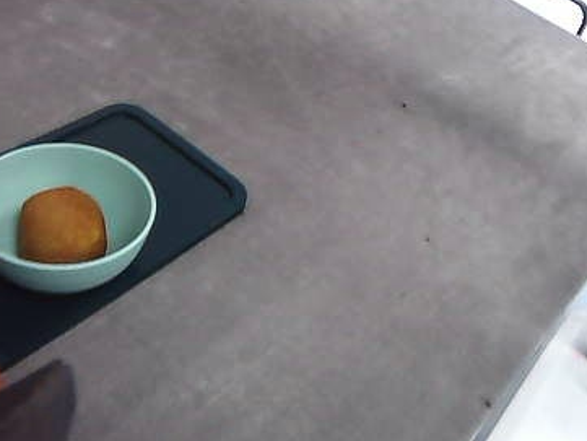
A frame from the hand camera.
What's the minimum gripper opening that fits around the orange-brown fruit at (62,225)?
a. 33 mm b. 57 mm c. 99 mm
b. 57 mm
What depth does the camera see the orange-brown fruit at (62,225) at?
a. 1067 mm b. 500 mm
b. 500 mm
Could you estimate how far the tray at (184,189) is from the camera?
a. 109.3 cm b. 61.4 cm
b. 61.4 cm
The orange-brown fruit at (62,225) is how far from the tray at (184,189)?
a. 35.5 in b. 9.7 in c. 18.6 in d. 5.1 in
d. 5.1 in
